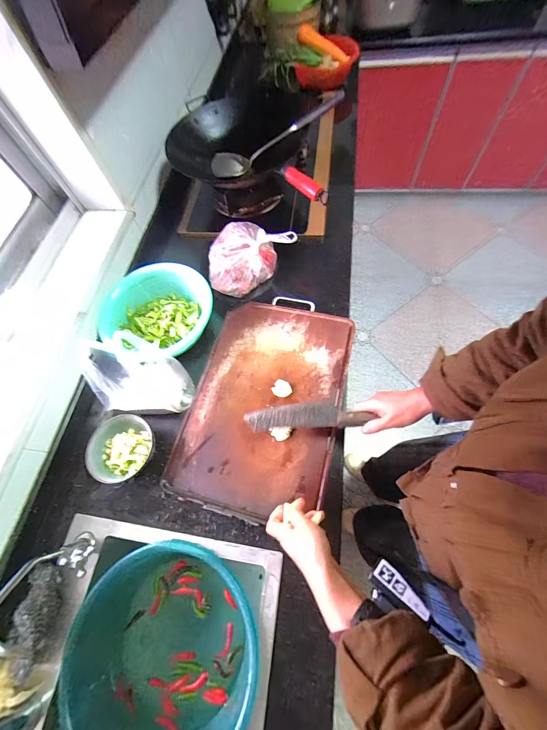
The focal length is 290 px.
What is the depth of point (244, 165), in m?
0.756
